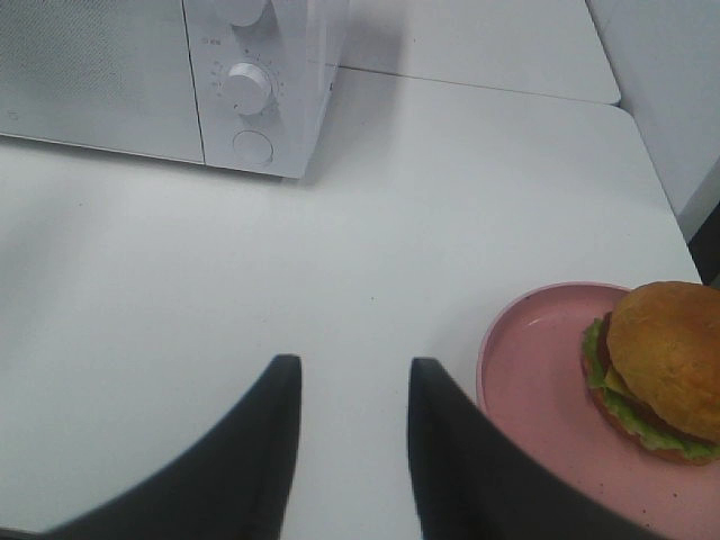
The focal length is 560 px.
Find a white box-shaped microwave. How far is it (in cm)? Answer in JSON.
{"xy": [218, 83], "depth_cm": 45.2}
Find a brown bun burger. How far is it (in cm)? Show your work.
Pixel: (650, 354)
Edges: (651, 284), (651, 451)
Apparent size = 451 - 284 = 167 px
Actual size ≈ 10.3 cm
Distance = focal length · actual size / apparent size = 560 · 10.3 / 167 = 34.5 cm
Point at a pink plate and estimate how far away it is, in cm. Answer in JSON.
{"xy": [533, 396], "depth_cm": 38.5}
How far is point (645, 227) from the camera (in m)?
0.519
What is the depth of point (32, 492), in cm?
32.2
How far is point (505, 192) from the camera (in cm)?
54.0
